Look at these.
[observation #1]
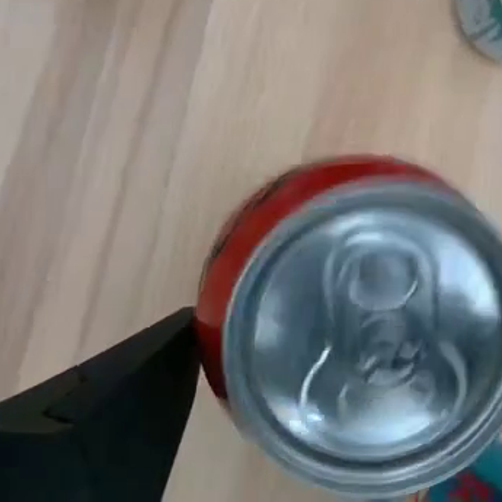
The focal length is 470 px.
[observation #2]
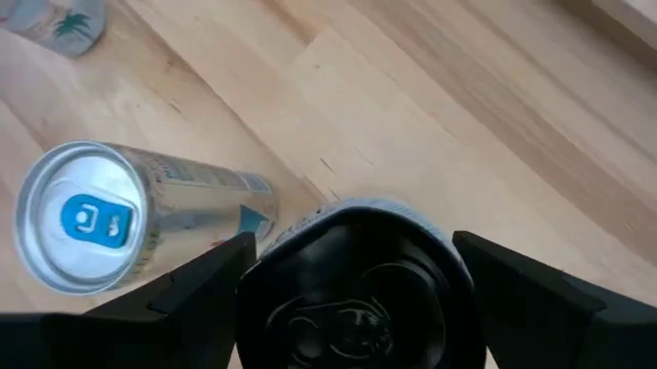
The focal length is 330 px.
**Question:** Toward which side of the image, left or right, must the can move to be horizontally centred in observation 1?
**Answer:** left

